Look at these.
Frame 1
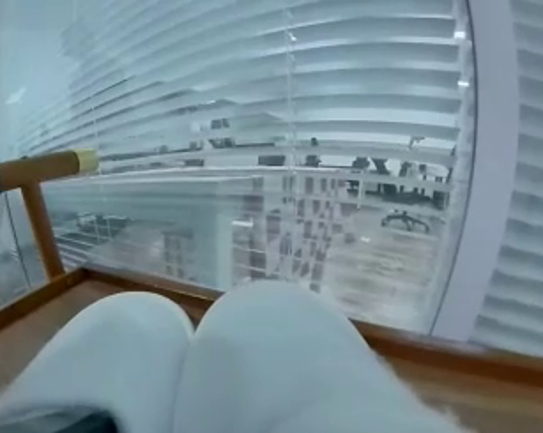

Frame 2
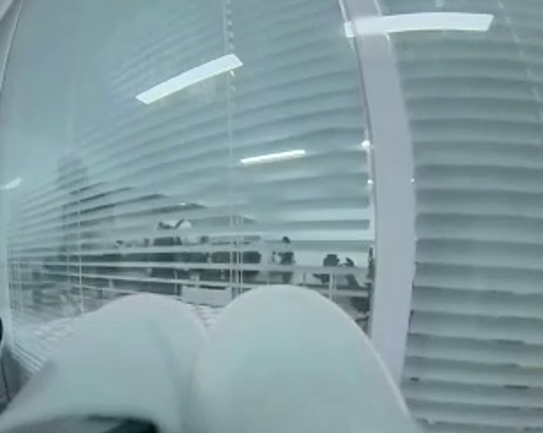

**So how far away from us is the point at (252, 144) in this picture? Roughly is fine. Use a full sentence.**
Relative to the camera, the point at (252, 144) sits at a depth of 32cm.

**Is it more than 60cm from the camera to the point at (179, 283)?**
no

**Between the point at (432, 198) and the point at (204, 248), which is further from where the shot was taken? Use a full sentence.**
For the point at (204, 248) versus the point at (432, 198), the deeper object is the point at (204, 248).

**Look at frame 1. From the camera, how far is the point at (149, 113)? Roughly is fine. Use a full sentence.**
From the lens, the point at (149, 113) is about 34cm away.

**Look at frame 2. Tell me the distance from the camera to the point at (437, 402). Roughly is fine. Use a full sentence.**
The distance from the camera to the point at (437, 402) is 22cm.

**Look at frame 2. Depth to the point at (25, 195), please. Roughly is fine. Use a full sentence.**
Relative to the camera, the point at (25, 195) sits at a depth of 50cm.

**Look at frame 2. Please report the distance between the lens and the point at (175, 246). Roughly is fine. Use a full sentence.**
From where the picture was taken, the point at (175, 246) is about 35cm away.

